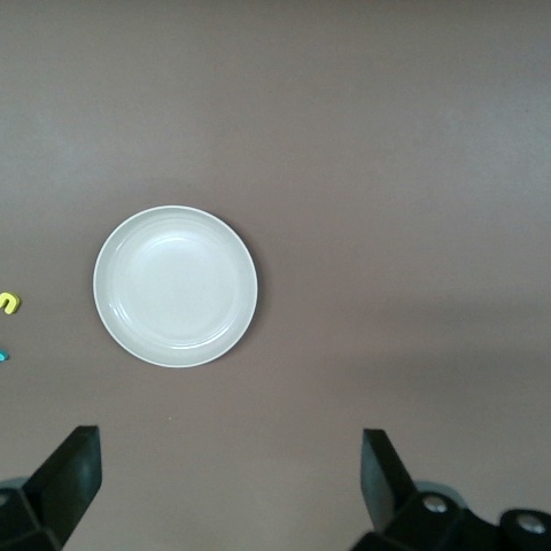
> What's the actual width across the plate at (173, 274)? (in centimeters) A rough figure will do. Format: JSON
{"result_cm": 20}
